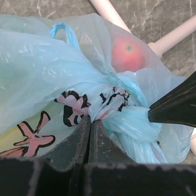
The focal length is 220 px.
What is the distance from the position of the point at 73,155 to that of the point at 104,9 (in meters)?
0.307

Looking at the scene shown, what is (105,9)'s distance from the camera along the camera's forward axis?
13.45 inches

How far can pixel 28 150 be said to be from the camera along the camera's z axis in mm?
171

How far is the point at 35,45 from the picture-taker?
15.3 centimetres

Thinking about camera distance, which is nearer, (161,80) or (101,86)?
(101,86)

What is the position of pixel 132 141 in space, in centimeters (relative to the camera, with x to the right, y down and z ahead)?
(3.0, 3.7, 18.3)

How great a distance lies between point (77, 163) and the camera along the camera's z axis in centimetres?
7.4

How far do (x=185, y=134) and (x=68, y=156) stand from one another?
20.6 cm

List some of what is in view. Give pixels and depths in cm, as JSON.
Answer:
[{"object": "red fruit", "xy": [127, 55], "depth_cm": 28.6}, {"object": "plastic bag", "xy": [1, 70], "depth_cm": 15.5}]

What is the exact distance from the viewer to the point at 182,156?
0.251m

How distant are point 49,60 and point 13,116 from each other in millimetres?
50

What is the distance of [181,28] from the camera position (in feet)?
1.254

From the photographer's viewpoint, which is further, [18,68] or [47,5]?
[47,5]

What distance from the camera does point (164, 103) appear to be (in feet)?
0.582

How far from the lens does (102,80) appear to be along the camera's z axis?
16.3 cm

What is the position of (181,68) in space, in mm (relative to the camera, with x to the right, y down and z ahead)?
(159, -55, 402)

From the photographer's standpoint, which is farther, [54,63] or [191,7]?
[191,7]

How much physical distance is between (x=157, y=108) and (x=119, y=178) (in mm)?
154
